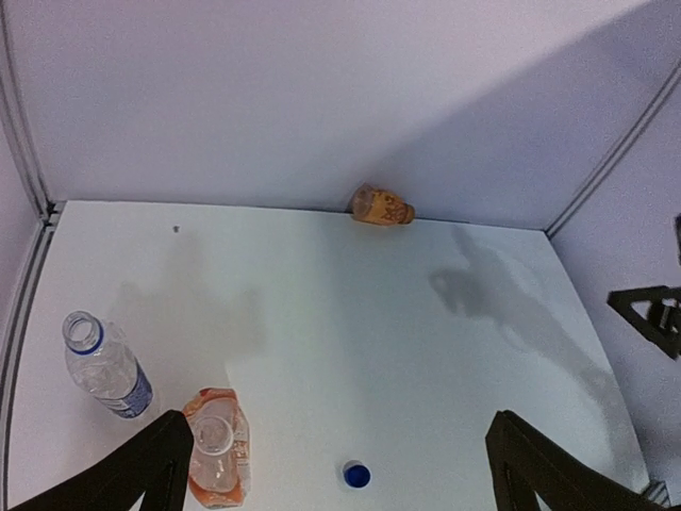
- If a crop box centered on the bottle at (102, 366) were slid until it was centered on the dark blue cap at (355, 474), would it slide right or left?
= right
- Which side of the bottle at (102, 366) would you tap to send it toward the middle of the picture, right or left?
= left
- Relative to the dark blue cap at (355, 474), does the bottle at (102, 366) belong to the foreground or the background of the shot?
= the foreground
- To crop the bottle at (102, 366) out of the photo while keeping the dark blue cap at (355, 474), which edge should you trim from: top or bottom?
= top
